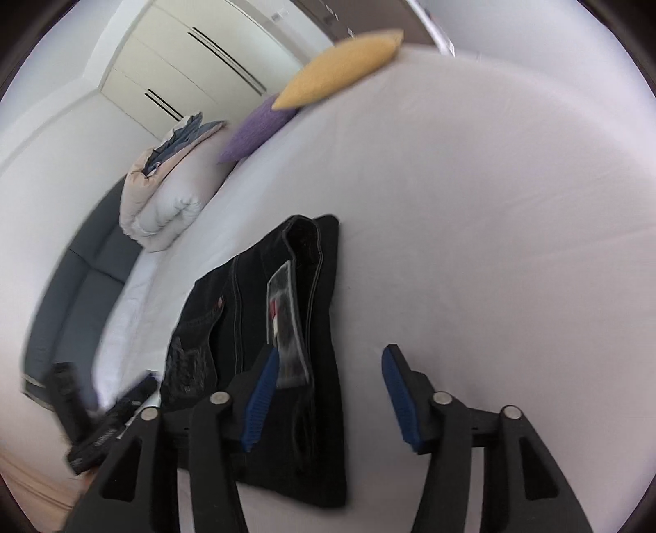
Straight-line distance, the spot at x=153, y=252 to the purple cushion located at x=254, y=131, in millimetres?
=> 913
how far away is the spot at x=467, y=362 from the rolled white duvet located at x=168, y=197
Report lengths in millimetres.
=> 1149
From the camera's point of view, which is nearer: the spot at x=153, y=252 or the spot at x=467, y=362?
=> spot at x=467, y=362
Which sits further from the lens, the purple cushion located at x=254, y=131 or the spot at x=457, y=323?
=> purple cushion located at x=254, y=131
Depth estimate for the rolled white duvet located at x=168, y=197, please. Report lengths in millimetres.
=> 869
What distance is the spot at x=182, y=417 from the camera at, in millimetres?
=> 69
The spot at x=382, y=165 closer than 100 millimeters to the lens?
=> nope
